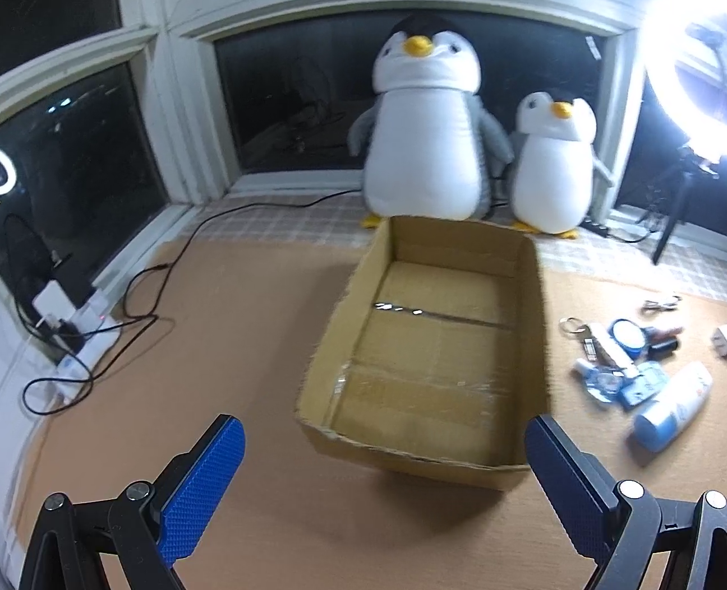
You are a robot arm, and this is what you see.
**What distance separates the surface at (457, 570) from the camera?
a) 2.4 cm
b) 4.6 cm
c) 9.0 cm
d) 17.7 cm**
d)

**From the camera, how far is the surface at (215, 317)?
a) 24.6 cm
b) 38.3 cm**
b)

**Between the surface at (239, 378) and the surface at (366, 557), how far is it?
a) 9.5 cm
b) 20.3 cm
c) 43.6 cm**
b)

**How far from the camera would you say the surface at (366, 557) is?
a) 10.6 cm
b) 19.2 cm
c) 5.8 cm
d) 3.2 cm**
b)

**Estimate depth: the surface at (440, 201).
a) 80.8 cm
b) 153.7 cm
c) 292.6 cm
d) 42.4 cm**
d)

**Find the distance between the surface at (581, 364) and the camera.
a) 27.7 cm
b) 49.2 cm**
a)

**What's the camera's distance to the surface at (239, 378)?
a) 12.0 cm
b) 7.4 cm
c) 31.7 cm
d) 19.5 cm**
c)

